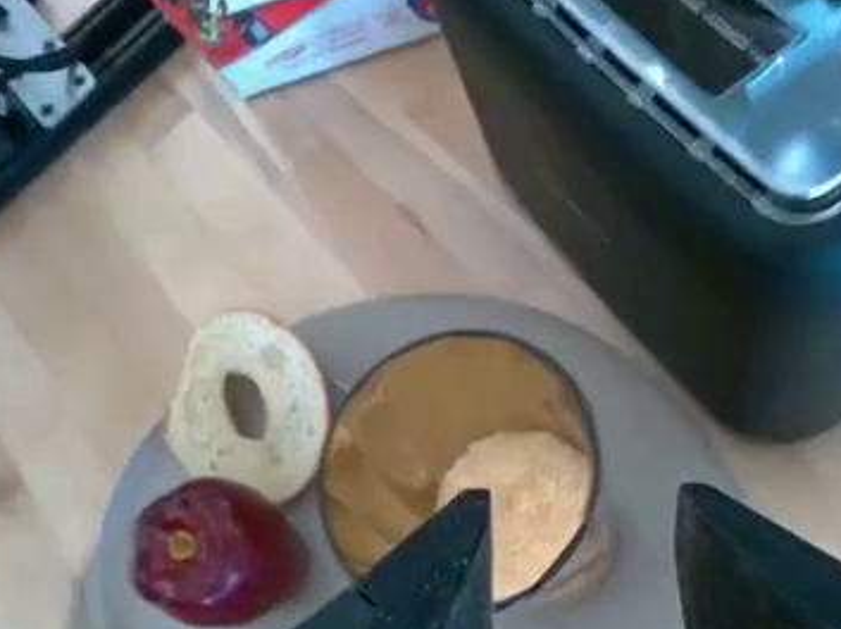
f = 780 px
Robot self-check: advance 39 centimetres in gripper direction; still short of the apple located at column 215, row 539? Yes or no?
no
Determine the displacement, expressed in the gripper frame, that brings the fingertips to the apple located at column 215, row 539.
You'd move 137 millimetres to the left, 120 millimetres down and 197 millimetres forward.
